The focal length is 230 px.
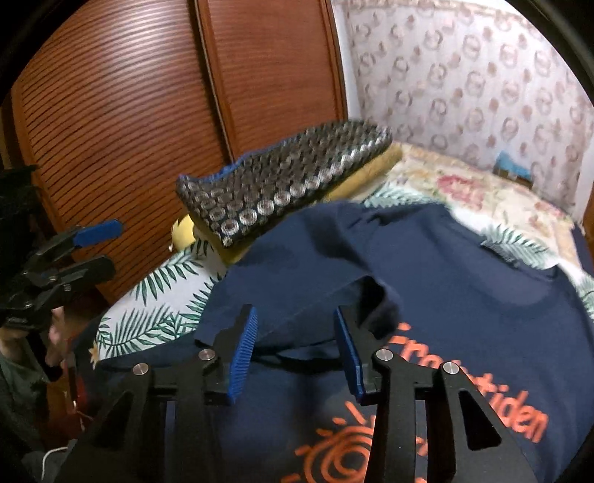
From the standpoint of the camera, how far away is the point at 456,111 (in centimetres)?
121.5

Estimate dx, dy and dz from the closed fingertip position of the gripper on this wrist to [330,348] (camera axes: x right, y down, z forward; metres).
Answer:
(0.023, 0.029, 0.027)

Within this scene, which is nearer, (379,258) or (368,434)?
(368,434)

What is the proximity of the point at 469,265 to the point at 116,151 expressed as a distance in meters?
0.77

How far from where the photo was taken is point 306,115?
36.73 inches

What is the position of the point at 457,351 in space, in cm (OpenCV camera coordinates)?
(12.0, 7.1, 13.4)

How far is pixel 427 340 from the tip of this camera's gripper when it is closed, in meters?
0.10

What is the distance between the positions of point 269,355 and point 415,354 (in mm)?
105

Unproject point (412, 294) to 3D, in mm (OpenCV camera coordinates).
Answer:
(99, 32, 181)

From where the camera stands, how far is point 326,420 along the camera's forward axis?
120 mm

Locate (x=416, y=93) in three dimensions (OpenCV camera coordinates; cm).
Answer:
(96.1, -130.7, 136.0)

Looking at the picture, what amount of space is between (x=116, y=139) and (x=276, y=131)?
61.1 centimetres

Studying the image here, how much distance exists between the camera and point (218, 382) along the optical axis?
0.07 meters

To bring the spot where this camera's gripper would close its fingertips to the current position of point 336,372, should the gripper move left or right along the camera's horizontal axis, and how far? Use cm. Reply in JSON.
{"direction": "right", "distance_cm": 2.6}

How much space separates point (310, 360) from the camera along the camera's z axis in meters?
0.15

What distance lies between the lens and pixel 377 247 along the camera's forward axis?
9.00 inches

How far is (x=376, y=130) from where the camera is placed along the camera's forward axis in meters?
0.34

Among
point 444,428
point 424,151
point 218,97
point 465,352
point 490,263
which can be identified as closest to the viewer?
point 444,428

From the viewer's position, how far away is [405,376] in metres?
0.06

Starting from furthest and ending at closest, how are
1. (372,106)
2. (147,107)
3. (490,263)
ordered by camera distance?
1. (372,106)
2. (147,107)
3. (490,263)

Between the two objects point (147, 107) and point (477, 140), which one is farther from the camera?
point (477, 140)

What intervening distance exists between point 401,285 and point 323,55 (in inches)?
46.54

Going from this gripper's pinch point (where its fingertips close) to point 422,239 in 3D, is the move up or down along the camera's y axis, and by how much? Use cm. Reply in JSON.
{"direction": "up", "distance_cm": 5.4}

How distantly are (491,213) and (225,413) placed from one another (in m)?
0.98

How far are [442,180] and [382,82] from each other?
1.31m

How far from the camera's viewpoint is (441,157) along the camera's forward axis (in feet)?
3.46

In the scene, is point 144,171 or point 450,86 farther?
point 450,86
